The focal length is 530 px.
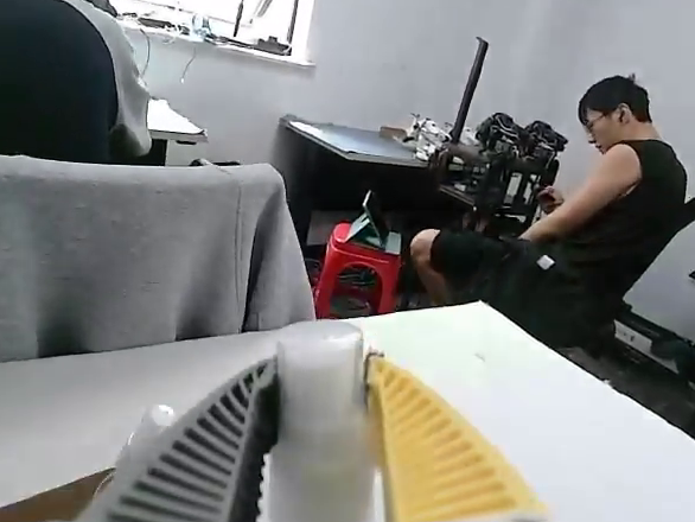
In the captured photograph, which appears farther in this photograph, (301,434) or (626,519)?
(626,519)

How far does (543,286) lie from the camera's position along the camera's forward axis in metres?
1.37

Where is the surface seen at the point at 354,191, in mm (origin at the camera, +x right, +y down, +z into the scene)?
(29, -304, 2336)

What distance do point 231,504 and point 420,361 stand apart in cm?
54.7

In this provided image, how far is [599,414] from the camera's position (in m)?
0.57

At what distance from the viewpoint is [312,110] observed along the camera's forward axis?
2.44 metres

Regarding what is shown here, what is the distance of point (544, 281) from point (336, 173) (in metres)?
1.18

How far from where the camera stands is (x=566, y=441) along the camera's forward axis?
522 mm

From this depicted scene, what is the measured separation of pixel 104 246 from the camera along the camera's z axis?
1.581ft

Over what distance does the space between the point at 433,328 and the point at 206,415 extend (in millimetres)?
611

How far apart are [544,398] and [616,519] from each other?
0.518 ft

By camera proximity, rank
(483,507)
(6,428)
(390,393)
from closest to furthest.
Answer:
(483,507) < (390,393) < (6,428)

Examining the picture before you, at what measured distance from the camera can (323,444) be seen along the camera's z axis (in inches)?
4.65

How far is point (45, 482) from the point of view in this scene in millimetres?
391

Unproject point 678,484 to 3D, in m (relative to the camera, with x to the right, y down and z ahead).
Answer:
(0.301, 0.203, 0.491)

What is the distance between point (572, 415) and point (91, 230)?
1.655 feet

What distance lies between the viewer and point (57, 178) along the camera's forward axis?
0.43m

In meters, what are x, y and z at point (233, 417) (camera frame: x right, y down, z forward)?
(-0.022, 0.030, 0.102)

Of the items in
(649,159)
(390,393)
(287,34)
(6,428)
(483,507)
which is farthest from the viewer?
(287,34)

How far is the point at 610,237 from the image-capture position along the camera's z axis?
4.525 feet

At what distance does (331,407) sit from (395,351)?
1.697 ft

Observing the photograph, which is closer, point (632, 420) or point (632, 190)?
point (632, 420)
